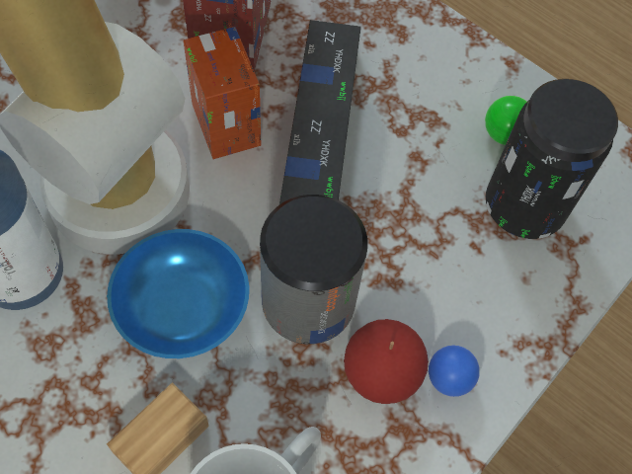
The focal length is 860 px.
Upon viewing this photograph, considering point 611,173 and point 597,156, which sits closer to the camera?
point 597,156

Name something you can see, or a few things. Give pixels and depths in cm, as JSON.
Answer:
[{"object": "block", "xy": [159, 433], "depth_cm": 59.7}, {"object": "jar", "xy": [551, 157], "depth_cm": 61.1}, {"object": "box", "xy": [223, 92], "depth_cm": 66.0}]

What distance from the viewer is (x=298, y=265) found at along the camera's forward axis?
571 millimetres

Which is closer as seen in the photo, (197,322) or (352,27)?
(197,322)

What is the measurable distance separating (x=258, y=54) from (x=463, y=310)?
30.2 centimetres

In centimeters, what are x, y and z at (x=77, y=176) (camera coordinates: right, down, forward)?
(-16.3, -4.2, 58.6)

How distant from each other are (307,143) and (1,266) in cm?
25.8

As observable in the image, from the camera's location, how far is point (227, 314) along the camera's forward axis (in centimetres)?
65.9

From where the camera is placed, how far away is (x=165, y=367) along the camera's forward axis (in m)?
0.649

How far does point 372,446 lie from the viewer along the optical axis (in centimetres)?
62.8

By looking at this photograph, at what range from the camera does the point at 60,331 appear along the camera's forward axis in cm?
65.8

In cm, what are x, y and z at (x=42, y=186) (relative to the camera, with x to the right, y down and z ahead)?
(-21.6, -4.0, 67.8)

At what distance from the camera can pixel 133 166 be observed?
2.086 ft

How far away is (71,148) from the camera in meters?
0.559

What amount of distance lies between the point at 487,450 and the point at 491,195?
0.677ft

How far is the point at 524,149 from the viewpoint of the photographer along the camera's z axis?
622 mm

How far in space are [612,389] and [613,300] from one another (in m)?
0.912

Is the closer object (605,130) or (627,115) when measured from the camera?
(605,130)
